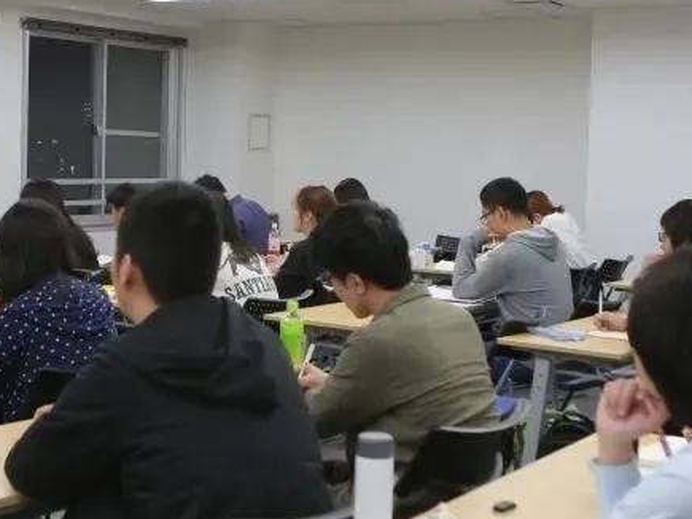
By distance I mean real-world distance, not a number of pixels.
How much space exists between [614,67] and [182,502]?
811 cm

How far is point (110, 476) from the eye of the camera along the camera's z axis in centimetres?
205

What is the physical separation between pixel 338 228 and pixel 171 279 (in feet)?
2.88

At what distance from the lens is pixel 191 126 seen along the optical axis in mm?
11246

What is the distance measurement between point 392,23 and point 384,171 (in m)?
1.35

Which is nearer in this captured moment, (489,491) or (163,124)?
(489,491)

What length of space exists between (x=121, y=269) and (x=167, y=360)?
0.27 meters

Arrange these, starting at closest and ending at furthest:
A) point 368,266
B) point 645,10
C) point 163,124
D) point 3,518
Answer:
point 3,518 → point 368,266 → point 645,10 → point 163,124

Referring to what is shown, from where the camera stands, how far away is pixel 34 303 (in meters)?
2.99

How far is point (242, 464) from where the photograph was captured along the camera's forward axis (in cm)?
204

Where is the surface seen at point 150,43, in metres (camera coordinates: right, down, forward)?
(-1.81, -1.99, 10.79)

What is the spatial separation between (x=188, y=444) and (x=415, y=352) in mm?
966

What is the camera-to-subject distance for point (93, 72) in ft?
34.2

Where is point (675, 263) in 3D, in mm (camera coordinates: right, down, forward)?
(427, 5, 1567)

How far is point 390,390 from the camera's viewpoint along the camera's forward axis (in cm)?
285

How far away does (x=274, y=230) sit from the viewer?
868 cm

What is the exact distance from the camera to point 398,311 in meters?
2.89

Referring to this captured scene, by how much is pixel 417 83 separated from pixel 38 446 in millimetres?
9020

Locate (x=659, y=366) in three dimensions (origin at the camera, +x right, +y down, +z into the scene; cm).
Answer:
(41, 14, 157)

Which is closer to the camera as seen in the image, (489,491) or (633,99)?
(489,491)

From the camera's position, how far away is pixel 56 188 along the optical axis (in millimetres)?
5621

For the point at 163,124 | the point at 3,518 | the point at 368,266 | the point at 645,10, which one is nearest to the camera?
the point at 3,518

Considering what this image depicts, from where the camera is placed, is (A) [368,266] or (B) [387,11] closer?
(A) [368,266]
